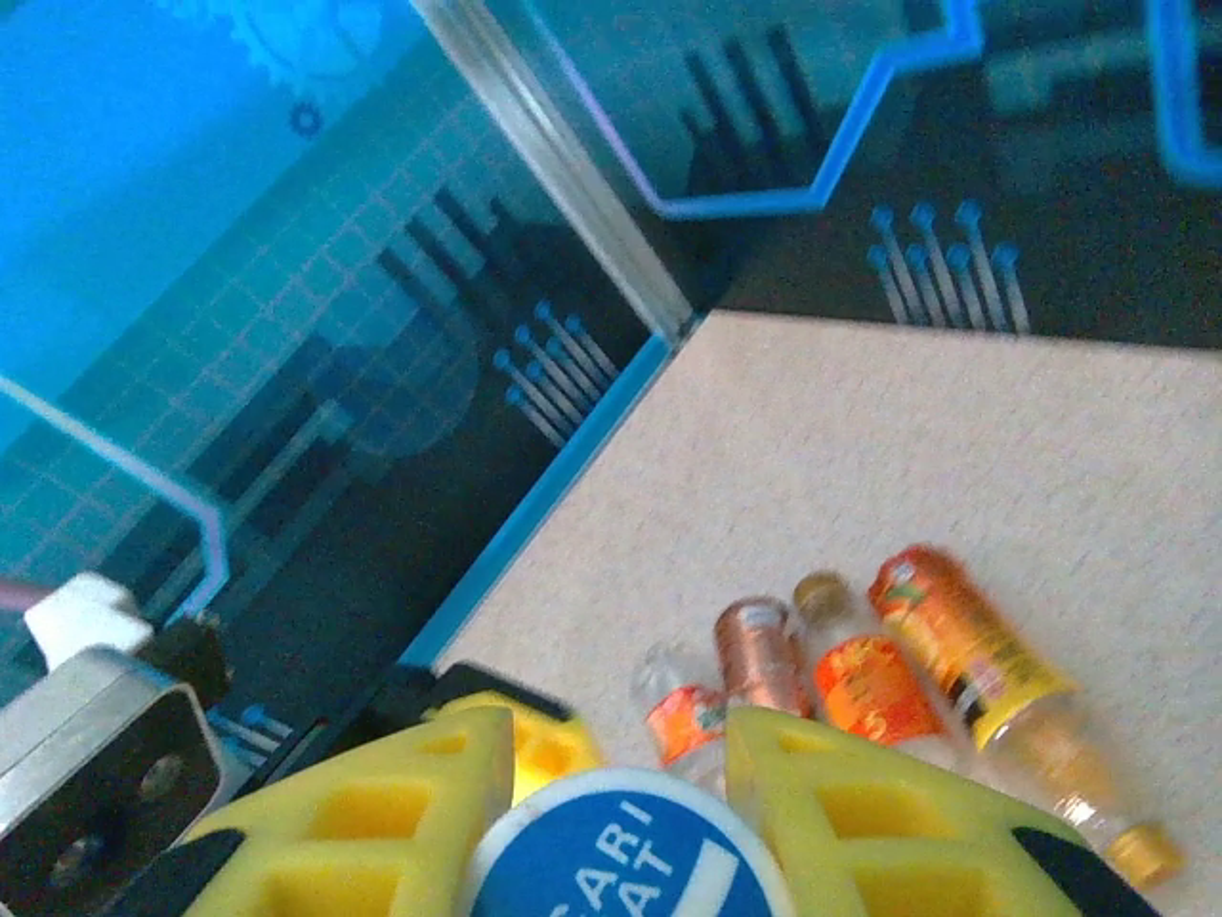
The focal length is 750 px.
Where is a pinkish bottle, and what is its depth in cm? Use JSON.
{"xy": [758, 646], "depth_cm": 49.9}
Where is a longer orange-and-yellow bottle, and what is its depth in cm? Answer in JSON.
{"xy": [976, 660], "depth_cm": 41.5}
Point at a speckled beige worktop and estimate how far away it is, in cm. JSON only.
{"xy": [993, 438], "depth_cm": 56.6}
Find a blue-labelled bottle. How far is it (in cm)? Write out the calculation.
Location: (619, 872)
Edges: (484, 842), (757, 842)
Size in pixels = 757 − 484 = 273 px
True size ≈ 2.4 cm
Depth = focal length × true size / size in pixels = 750 × 2.4 / 273 = 6.6 cm
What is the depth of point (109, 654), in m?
0.15
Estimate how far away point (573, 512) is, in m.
0.80
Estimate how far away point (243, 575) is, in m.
0.71
